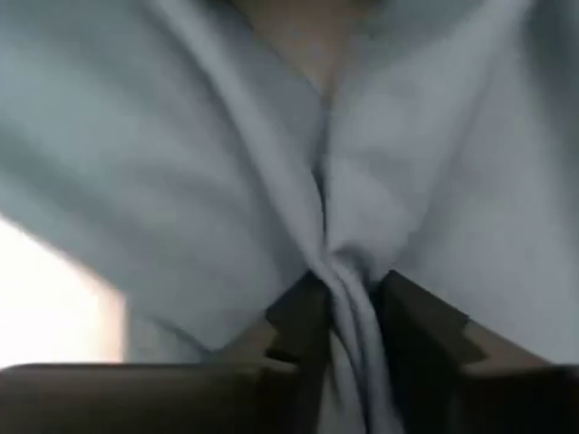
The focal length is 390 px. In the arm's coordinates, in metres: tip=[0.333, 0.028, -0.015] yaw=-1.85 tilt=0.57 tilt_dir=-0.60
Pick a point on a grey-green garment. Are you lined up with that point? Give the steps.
Grey-green garment: at (489, 172)
Spot straight below the gripper: (350, 284)
Offset right in the image ~ 0.041 m
Offset up in the image ~ 0.032 m
Image right, in the arm's axes = (cos(yaw), sin(yaw)) = (cos(-1.85), sin(-1.85)) = (-0.276, -0.961)
Image up, in the arm's axes = (-sin(yaw), cos(yaw)) = (0.961, -0.276)
Move = offset right * image right + offset up * image up = 0.041 * (-0.276, -0.961) + 0.032 * (0.961, -0.276) = (0.019, -0.048) m
Target = tip + move = (0.333, 0.028) + (0.019, -0.048) = (0.352, -0.020) m
Distance to move = sqrt(0.019**2 + (-0.048)**2) = 0.052 m
Lined up (within 0.02 m)? 0.052 >= 0.02, so no
